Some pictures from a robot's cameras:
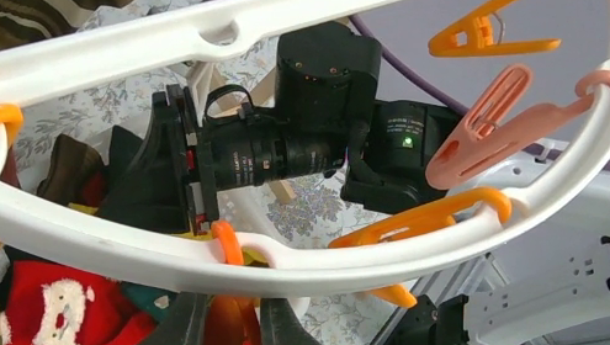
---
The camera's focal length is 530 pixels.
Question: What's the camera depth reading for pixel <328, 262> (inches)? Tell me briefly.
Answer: 4.8 in.

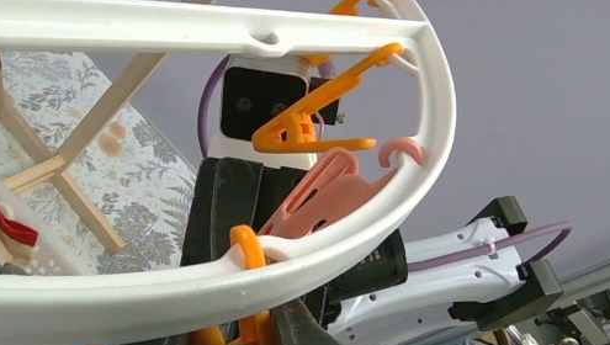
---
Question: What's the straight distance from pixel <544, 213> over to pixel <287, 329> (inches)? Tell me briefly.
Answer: Best guess: 33.2 in.

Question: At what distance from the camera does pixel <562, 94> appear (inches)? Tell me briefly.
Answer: Maybe 30.6 in.

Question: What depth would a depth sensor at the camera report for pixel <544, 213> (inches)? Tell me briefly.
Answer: Looks like 33.8 in.

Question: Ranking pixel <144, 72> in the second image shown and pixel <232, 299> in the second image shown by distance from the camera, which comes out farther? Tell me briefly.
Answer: I think pixel <144, 72> in the second image shown.

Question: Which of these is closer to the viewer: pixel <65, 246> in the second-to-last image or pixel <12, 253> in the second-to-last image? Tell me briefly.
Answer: Going with pixel <65, 246> in the second-to-last image.

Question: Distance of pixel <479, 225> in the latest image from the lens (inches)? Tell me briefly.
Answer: 18.9 in, roughly.

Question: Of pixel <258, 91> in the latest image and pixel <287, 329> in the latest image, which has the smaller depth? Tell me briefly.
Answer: Pixel <287, 329> in the latest image is nearer.

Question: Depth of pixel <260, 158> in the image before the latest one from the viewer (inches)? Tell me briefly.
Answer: Maybe 15.8 in.

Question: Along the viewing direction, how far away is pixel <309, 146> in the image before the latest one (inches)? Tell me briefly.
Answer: Approximately 16.0 in.

